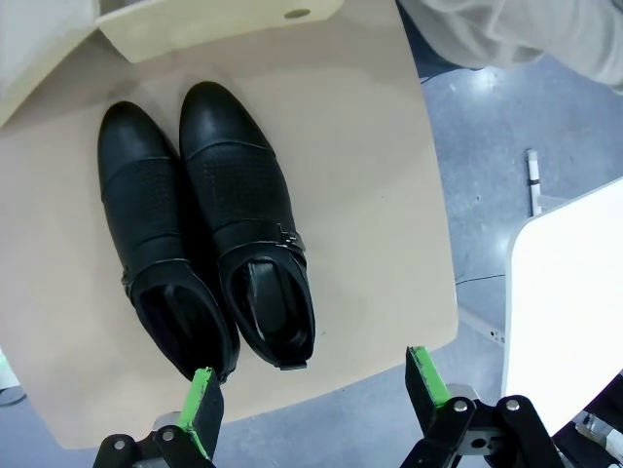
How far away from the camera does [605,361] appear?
23.96 inches

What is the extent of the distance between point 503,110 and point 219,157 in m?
1.540

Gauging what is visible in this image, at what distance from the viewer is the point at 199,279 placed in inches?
10.45

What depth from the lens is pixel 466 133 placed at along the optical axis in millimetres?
1356

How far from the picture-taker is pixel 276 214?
29.9cm

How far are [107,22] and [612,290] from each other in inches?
35.57

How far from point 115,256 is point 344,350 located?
11.06 inches

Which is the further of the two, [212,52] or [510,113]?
[510,113]

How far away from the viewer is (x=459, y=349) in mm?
1553

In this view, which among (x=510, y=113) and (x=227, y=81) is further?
(x=510, y=113)

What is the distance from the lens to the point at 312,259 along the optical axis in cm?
38.0

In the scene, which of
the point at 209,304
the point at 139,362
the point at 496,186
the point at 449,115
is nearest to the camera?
the point at 209,304

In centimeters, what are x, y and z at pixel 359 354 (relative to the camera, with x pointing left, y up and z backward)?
(-5.9, -13.9, -41.7)

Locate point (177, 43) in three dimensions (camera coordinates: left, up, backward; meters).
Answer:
(0.126, 0.186, -0.283)

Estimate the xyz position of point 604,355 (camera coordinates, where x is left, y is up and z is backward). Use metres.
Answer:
(-0.699, -0.272, -0.600)

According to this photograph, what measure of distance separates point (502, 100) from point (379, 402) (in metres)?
1.503

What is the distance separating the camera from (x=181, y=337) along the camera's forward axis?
28.3 cm

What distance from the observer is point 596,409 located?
1.700m

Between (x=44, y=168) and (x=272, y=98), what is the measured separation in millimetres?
256

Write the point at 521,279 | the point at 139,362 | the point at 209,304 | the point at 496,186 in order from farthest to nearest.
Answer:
the point at 496,186
the point at 521,279
the point at 139,362
the point at 209,304

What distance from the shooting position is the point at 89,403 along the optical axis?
0.354 metres

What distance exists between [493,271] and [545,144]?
70.8 centimetres

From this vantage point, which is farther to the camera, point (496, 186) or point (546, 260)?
point (496, 186)
